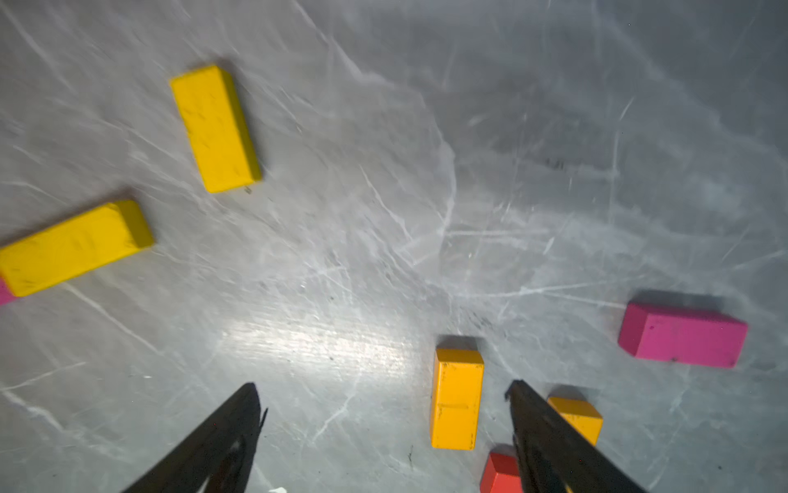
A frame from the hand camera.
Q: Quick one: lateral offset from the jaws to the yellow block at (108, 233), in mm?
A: That's 170 mm left.
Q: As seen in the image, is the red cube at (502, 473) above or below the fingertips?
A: The red cube at (502, 473) appears below the fingertips in the image.
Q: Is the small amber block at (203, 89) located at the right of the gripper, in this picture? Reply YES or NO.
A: NO
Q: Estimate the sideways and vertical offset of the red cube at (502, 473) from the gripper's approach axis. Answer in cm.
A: You'd move 8.0 cm right and 13.2 cm down.
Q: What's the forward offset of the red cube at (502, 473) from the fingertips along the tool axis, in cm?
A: About 4.2 cm, forward only.
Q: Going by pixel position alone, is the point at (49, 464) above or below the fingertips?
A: The point at (49, 464) appears below the fingertips in the image.
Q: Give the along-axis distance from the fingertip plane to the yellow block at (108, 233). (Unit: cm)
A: About 8.7 cm, forward only.
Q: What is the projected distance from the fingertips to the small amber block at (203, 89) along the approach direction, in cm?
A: 10.7 cm ahead.
